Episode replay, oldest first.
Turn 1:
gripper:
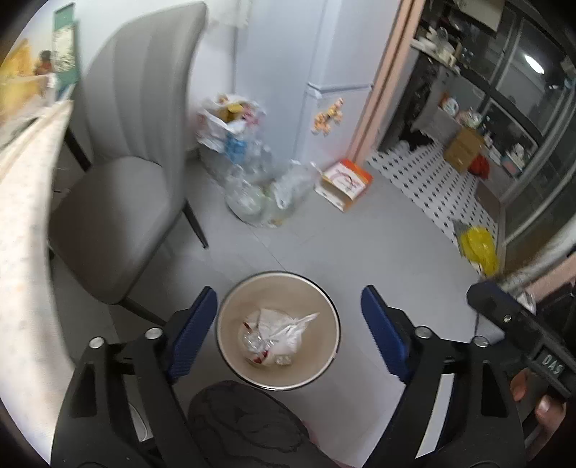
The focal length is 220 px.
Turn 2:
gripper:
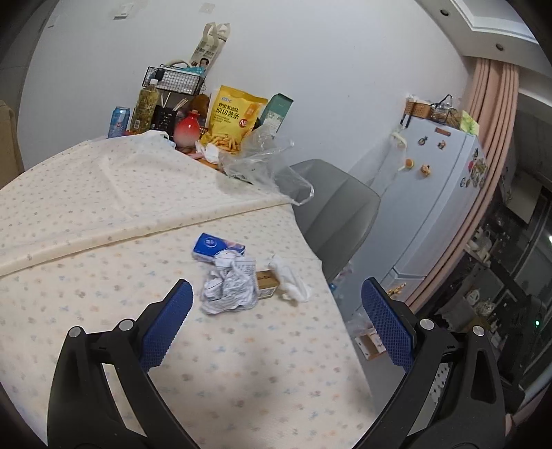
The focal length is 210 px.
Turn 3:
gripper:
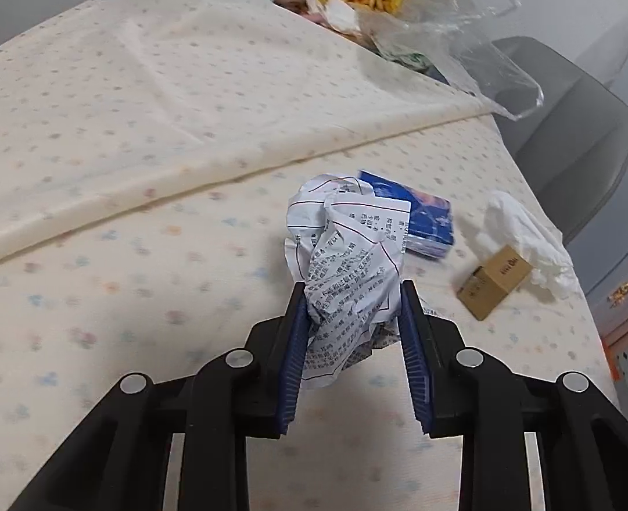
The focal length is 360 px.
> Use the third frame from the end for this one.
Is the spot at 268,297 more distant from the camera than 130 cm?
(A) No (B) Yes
(A) No
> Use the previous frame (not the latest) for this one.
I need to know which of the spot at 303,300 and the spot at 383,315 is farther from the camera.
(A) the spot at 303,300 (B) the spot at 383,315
(A) the spot at 303,300
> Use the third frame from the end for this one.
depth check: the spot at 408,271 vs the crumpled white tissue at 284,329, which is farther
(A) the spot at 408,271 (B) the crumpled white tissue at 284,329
(A) the spot at 408,271
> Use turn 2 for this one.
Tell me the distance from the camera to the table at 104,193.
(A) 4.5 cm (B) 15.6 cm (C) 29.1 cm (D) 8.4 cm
(C) 29.1 cm
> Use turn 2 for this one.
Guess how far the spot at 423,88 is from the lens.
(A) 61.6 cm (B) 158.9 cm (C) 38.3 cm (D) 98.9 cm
(D) 98.9 cm
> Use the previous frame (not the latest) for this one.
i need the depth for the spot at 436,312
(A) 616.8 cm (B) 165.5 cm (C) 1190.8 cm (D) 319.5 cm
(B) 165.5 cm
